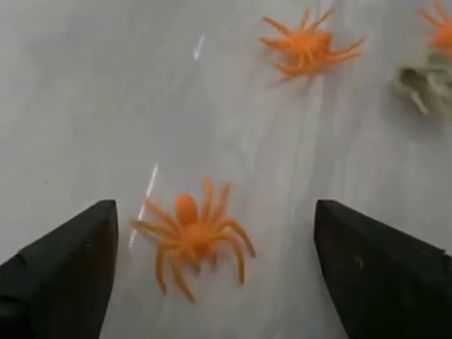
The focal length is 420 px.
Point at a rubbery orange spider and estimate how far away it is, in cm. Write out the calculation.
Location: (192, 231)
Edge pixels: (156, 256), (239, 225)
Size in pixels = √((239 - 156)² + (256 - 225)²) = 89 px
Real size ≈ 2.3 cm
Depth = focal length × real size / size in pixels = 420 × 2.3 / 89 = 10.9 cm
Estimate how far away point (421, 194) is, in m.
0.112
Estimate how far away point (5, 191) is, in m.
0.118
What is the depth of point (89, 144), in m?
0.125
